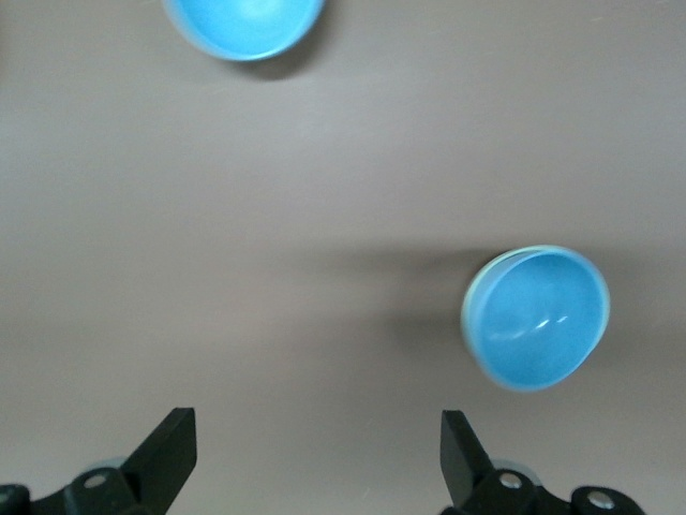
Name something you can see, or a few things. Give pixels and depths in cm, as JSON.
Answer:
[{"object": "blue bowl", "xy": [540, 319], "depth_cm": 43.4}]

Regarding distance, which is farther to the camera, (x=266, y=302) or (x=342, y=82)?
(x=266, y=302)

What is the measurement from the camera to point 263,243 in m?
0.45

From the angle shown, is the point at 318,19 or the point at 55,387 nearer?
the point at 318,19

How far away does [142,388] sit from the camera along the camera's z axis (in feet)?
1.63

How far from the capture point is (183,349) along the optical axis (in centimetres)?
48.1

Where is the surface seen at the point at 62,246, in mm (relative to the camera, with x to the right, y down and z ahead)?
(-317, -18, 460)

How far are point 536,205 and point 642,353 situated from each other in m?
0.21

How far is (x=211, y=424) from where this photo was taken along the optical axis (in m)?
0.50

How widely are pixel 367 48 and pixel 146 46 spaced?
8.69 inches

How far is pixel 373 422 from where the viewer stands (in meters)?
0.49

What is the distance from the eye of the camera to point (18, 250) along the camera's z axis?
1.525ft

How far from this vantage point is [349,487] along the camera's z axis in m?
0.51

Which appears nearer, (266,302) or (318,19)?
(318,19)

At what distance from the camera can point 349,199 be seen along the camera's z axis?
1.420ft

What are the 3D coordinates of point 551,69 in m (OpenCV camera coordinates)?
(0.196, -0.184, 0.393)

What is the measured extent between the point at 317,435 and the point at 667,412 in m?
0.40

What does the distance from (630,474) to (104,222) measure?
667 millimetres
